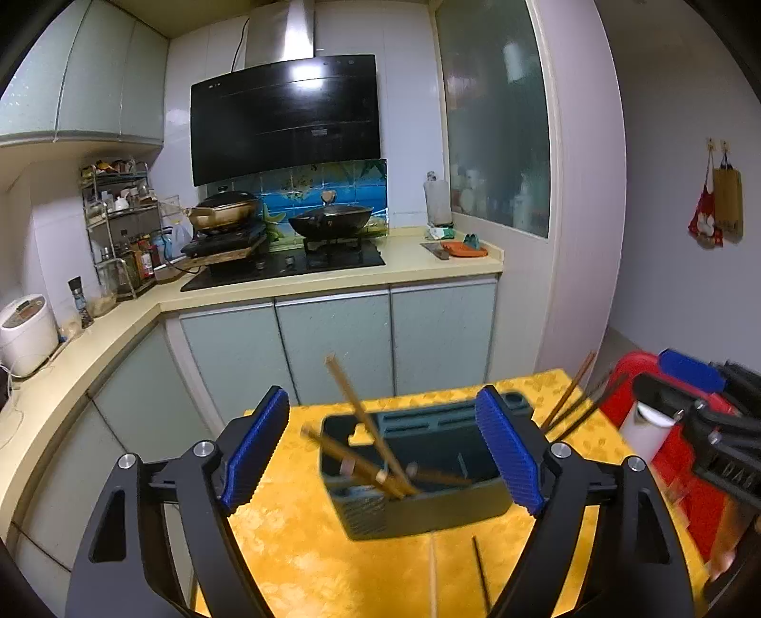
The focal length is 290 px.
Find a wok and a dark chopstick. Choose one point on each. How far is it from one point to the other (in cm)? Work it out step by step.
Wok: pixel (326, 222), depth ≈ 92.0 cm
Dark chopstick: pixel (574, 406), depth ≈ 22.9 cm
Offset across the image ≈ 53.7 cm
Depth offset = 92.0 − 22.9 = 69.1 cm
Total distance = √(offset across the image² + depth offset²) = √(53.7² + 69.1²) = 87.5 cm
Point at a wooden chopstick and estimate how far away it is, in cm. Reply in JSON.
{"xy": [357, 404], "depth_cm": 19.2}
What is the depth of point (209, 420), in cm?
104.3
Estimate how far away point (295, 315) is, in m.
0.901
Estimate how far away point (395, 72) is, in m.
1.052
